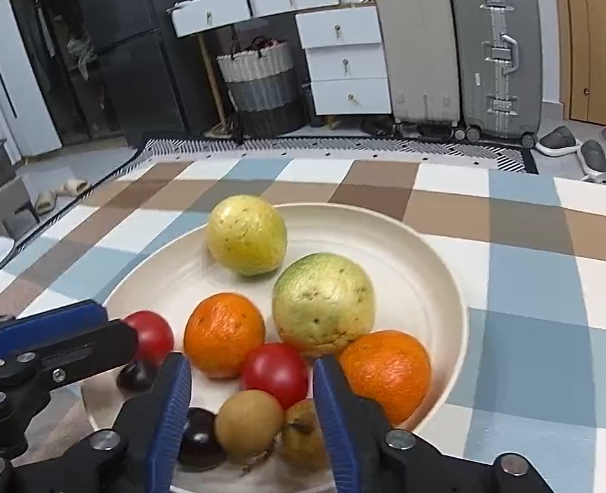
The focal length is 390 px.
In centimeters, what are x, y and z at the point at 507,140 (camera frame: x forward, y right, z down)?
(141.9, 85.0, -44.1)

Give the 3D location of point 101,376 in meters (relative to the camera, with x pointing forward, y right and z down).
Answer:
(0.171, -0.101, 0.065)

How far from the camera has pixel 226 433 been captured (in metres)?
0.132

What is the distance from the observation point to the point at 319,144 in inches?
65.77

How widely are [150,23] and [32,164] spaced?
79.42 inches

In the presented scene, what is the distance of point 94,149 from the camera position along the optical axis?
8.200ft

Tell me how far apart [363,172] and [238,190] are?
0.392 ft

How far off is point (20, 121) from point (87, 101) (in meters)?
0.955

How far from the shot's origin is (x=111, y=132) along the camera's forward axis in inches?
92.93

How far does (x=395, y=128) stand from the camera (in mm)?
1607

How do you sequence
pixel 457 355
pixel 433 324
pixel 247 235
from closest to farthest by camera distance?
pixel 457 355 → pixel 433 324 → pixel 247 235

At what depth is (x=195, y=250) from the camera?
261 mm

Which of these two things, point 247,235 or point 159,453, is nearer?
point 159,453

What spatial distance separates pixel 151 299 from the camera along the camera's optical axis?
0.770 ft

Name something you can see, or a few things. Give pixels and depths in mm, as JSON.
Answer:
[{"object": "brown longan", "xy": [249, 423], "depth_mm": 130}, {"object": "cream plate", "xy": [437, 276], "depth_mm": 195}]

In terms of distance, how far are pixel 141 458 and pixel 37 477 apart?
0.085 feet

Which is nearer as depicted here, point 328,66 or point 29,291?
point 29,291

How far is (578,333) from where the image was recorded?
172 mm
